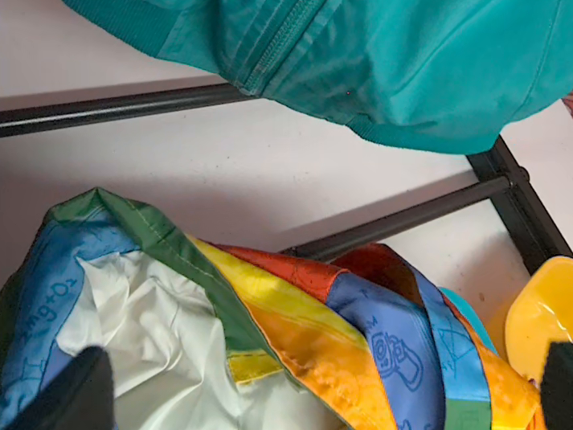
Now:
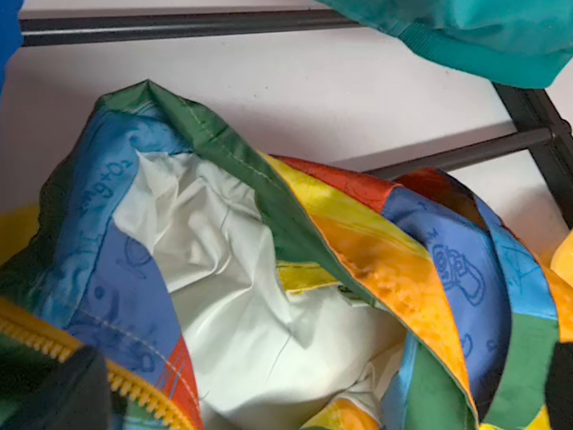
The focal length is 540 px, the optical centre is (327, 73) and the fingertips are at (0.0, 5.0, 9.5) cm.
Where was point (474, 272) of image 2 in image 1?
[412, 356]
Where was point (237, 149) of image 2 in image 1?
[184, 251]
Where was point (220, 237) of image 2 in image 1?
[171, 334]
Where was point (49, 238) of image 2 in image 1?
out of view
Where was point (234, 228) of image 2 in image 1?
[183, 325]
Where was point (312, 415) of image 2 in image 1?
out of view
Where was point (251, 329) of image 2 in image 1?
[200, 427]
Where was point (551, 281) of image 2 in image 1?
[486, 360]
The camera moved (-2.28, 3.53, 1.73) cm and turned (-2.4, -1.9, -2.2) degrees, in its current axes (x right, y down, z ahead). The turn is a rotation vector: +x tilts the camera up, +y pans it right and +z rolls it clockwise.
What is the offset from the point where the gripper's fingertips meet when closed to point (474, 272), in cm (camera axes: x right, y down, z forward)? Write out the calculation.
Match in image 1: (412, 356)
Lens distortion: small, but non-square pixels can throw off triangulation
Depth by eye ≈ 26.7 cm
Right of the camera ≈ 7.3 cm
Down from the camera ≈ 9.2 cm
From the fingertips = (right, down, depth) - fingertips = (7.3, 9.2, 26.7) - (0.0, 5.0, 9.5) = (7.3, 4.2, 17.2) cm
If I closed now, would that point be between the fingertips? no
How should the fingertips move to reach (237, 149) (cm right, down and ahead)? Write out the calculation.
Match in image 1: (184, 251)
Lens distortion: small, but non-square pixels can throw off triangulation
Depth by eye ≈ 27.1 cm
Right of the camera ≈ -4.5 cm
Down from the camera ≈ 3.6 cm
From the fingertips = (right, down, depth) - fingertips = (-4.5, 3.6, 27.1) - (0.0, 5.0, 9.5) = (-4.5, -1.4, 17.6) cm
If I closed now, would that point be between the fingertips? no
